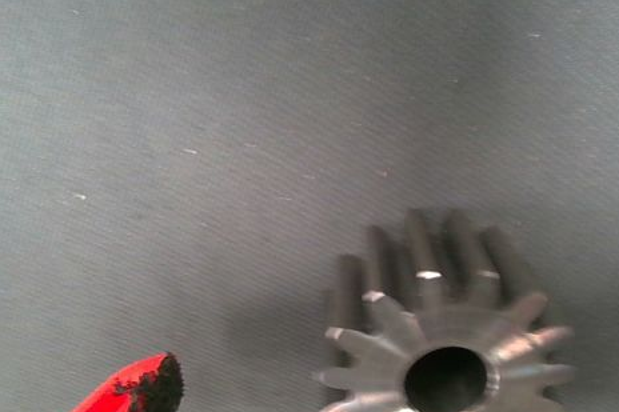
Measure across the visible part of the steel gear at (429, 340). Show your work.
Physical span ≈ 3.7 cm
Endpoints: (328, 340), (563, 340)
Apparent span = 563 - 328 = 235 px
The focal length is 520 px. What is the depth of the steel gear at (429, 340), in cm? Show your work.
Depth = focal length * physical span / apparent span = 520 * 3.7 / 235 = 8.2 cm
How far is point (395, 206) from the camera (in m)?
0.094
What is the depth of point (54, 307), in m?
0.101
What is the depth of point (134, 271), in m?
0.098
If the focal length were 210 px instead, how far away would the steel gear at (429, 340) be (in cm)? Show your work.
Depth = focal length * physical span / apparent span = 210 * 3.7 / 235 = 3.3 cm
